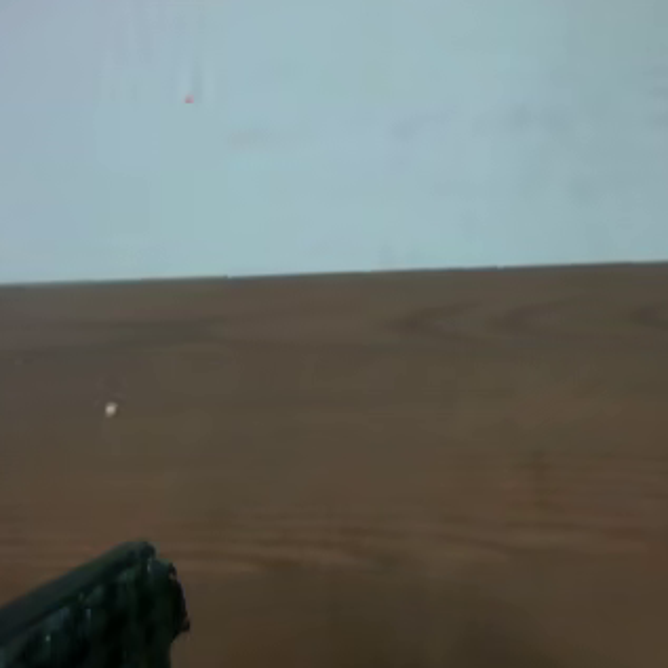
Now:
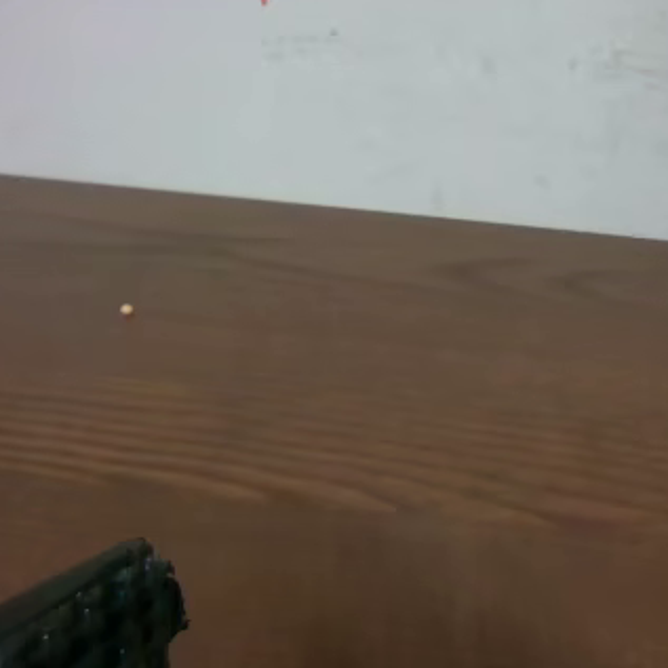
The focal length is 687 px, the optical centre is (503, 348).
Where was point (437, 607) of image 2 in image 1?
[420, 644]
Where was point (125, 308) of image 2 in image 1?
[109, 407]
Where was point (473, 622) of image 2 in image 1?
[451, 652]
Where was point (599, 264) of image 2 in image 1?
[538, 297]
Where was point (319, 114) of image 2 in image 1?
[262, 193]
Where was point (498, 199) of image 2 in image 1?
[438, 246]
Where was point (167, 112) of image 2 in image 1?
[119, 208]
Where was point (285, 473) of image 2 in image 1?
[276, 543]
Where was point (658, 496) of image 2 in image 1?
[602, 515]
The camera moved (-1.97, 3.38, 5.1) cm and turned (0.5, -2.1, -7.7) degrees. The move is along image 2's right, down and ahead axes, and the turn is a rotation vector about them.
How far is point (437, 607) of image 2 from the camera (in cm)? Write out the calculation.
In image 1: (420, 644)
Lens distortion: small
Corrected for the turn = (420, 644) rotated by (-0.5, 2.1, 7.7) degrees = (406, 638)
Disparity in x = 406 - 437 = -31 px
Pixels from centre = 406 - 503 = -97 px
Depth = (focal length * move right - pixels from centre * move ahead) / disparity = (687 * (-1.97) - (-97) * 5.1) / (-31) = (-1353.39 - (-494.7)) / (-31) = -858.69 / (-31) = 27.7 cm
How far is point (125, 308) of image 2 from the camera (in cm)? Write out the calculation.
In image 1: (109, 407)
Lens distortion: small
Corrected for the turn = (109, 407) rotated by (-0.5, 2.1, 7.7) degrees = (137, 361)
Disparity in y = 361 - 308 = 53 px
Pixels from centre = 361 - 348 = 13 px
Depth = (focal length * move down - pixels from centre * move ahead) / disparity = (687 * 3.38 - 13 * 5.1) / 53 = (2322.06 - 66.3) / 53 = 2255.76 / 53 = 42.6 cm
